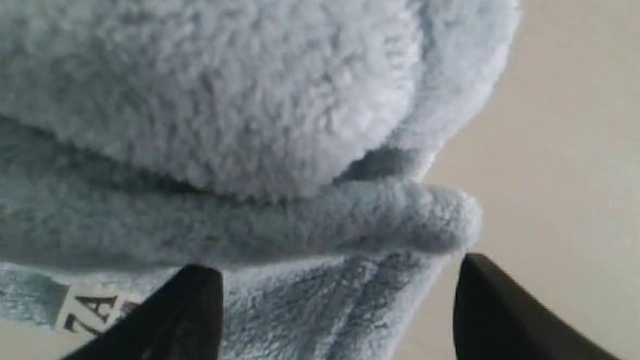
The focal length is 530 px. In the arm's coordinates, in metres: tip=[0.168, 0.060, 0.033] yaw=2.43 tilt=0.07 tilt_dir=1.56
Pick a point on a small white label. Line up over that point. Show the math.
Small white label: at (86, 310)
Going straight down, the gripper lands at: (338, 230)
Error right in the picture: about -0.067 m
Error up in the picture: about -0.021 m
Picture right, in the arm's axes = (cos(yaw), sin(yaw)) = (cos(2.43), sin(2.43)) = (-0.757, 0.653)
Picture up, in the arm's axes = (-sin(yaw), cos(yaw)) = (-0.653, -0.757)
Move = error right * picture right + error up * picture up = -0.067 * (-0.757, 0.653) + (-0.021) * (-0.653, -0.757) = (0.064, -0.028) m
Goal = tip + move = (0.168, 0.060) + (0.064, -0.028) = (0.232, 0.032) m
Length of the move = sqrt(0.064^2 + (-0.028)^2) = 0.070 m
Already lined up (within 0.02 m)? 0.070 >= 0.02, so no
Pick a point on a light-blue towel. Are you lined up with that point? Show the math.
Light-blue towel: at (251, 75)
Going straight down, the gripper lands at: (338, 230)
Error right in the picture: about -0.016 m
Error up in the picture: about 0.056 m
Picture right, in the arm's axes = (cos(yaw), sin(yaw)) = (cos(2.43), sin(2.43)) = (-0.757, 0.653)
Picture up, in the arm's axes = (-sin(yaw), cos(yaw)) = (-0.653, -0.757)
Move = error right * picture right + error up * picture up = -0.016 * (-0.757, 0.653) + 0.056 * (-0.653, -0.757) = (-0.024, -0.053) m
Goal = tip + move = (0.168, 0.060) + (-0.024, -0.053) = (0.144, 0.007) m
Length of the move = sqrt((-0.024)^2 + (-0.053)^2) = 0.058 m
Lined up (within 0.02 m)? 0.058 >= 0.02, so no
